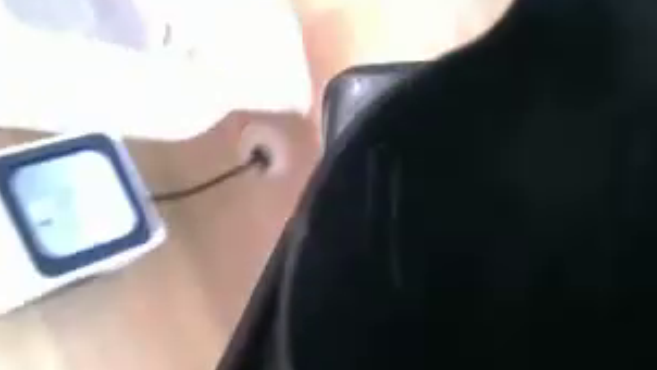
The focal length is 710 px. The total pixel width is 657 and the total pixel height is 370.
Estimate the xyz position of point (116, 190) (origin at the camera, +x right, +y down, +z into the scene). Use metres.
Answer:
(-0.147, 0.005, 0.512)

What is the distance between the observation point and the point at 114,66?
0.51 m

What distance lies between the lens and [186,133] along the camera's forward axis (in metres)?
0.58

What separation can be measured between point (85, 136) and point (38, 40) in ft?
0.22

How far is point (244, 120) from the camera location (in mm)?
709

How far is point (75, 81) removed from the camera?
1.652 ft

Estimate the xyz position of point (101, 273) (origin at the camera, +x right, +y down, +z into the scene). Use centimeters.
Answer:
(-15.6, 6.2, 50.0)

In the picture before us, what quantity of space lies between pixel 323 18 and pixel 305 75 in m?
0.16

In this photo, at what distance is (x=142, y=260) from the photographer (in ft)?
1.91

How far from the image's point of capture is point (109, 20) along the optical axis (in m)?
0.63

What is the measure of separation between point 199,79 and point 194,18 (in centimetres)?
6.3

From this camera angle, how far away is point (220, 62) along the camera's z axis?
1.845ft

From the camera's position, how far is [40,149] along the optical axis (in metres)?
0.49

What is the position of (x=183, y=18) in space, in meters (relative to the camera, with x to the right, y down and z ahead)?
(-0.112, -0.130, 0.587)

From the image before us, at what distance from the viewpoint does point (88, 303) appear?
1.765 feet
